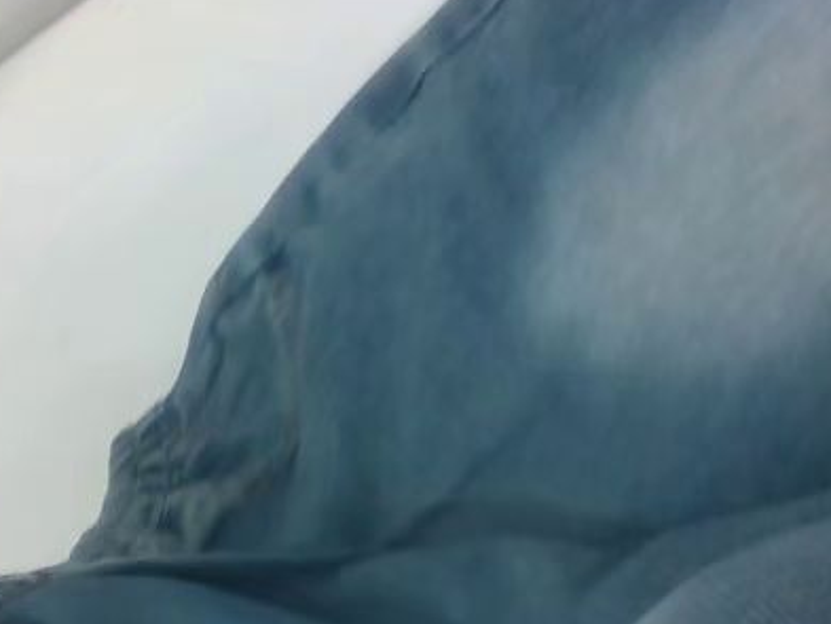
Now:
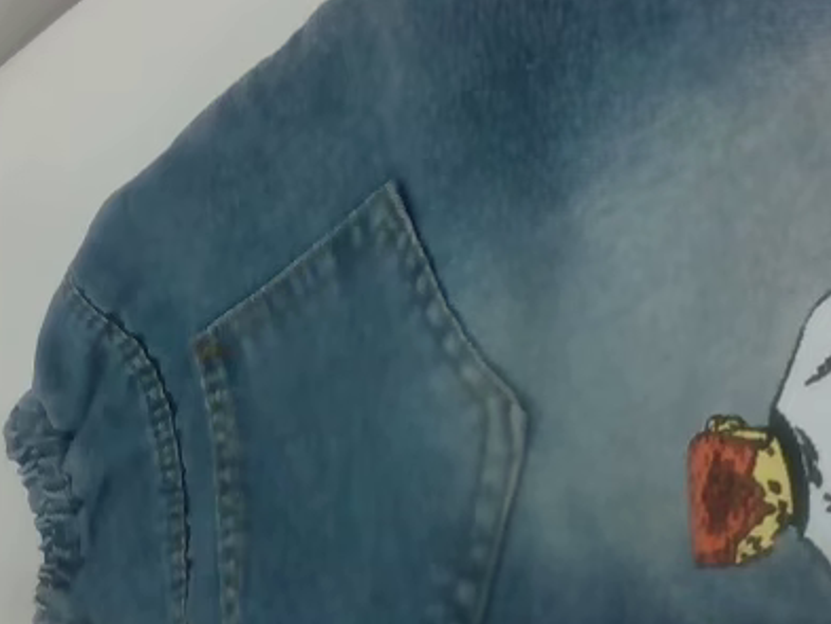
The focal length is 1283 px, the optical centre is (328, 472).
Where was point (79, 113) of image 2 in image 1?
[99, 74]
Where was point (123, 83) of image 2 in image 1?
[146, 41]
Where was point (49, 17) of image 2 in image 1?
[70, 7]
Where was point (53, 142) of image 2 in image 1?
[70, 103]
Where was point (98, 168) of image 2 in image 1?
[116, 114]
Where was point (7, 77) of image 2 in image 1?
[24, 59]
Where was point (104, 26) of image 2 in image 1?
[129, 0]
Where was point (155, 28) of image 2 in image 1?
out of view
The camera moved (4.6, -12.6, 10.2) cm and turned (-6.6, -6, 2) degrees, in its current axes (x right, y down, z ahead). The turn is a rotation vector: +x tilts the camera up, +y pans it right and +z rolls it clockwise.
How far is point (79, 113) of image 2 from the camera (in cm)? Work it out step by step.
In image 1: (99, 74)
Lens distortion: small
Corrected for the turn = (99, 74) rotated by (6.6, 6, -2) degrees = (212, -82)
Parallax in y = -82 - 113 = -195 px
Pixels from centre = -82 - 472 = -554 px
Depth = (focal length · move down - pixels from centre · move ahead) / parallax = (1283 · (-12.6) - (-554) · 10.2) / (-195) = (-16165.8 - (-5650.8)) / (-195) = -10515 / (-195) = 53.9 cm
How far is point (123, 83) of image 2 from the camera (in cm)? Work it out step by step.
In image 1: (146, 41)
Lens distortion: small
Corrected for the turn = (146, 41) rotated by (6.6, 6, -2) degrees = (258, -121)
Parallax in y = -121 - 83 = -204 px
Pixels from centre = -121 - 472 = -593 px
Depth = (focal length · move down - pixels from centre · move ahead) / parallax = (1283 · (-12.6) - (-593) · 10.2) / (-204) = (-16165.8 - (-6048.6)) / (-204) = -10117.2 / (-204) = 49.6 cm
